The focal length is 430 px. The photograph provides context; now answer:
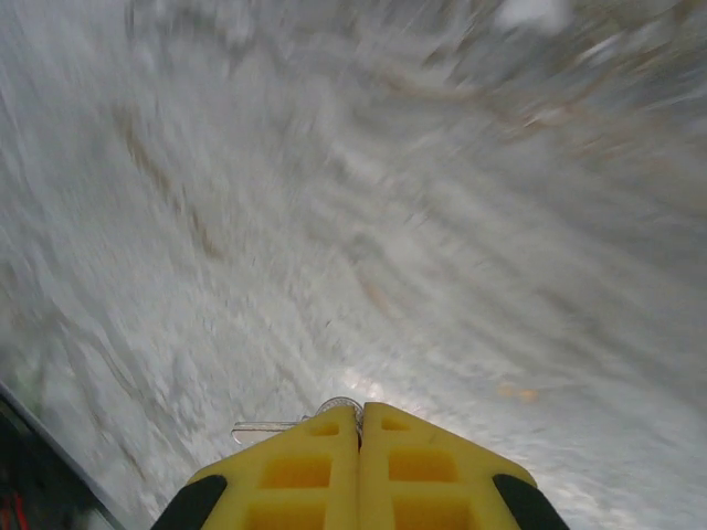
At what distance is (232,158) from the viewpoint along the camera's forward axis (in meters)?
0.20

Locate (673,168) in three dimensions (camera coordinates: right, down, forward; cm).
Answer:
(9.0, -2.8, 12.1)

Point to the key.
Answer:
[265,426]

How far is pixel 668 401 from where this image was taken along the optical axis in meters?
0.12

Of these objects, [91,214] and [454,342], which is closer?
[454,342]

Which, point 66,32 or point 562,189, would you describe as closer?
point 562,189

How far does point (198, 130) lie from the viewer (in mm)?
217

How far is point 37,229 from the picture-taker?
0.30 m

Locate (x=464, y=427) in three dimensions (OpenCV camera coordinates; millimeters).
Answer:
(39, 57, 152)

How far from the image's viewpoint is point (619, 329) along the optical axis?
0.13 metres

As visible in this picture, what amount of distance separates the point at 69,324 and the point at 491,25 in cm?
29.3

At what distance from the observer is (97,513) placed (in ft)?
0.87

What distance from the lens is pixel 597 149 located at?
131mm

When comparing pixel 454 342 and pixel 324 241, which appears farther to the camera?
pixel 324 241

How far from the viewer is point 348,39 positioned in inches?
6.82

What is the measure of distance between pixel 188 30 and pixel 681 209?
0.23 meters

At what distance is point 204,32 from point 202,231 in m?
0.10

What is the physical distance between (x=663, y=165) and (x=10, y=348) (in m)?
0.41
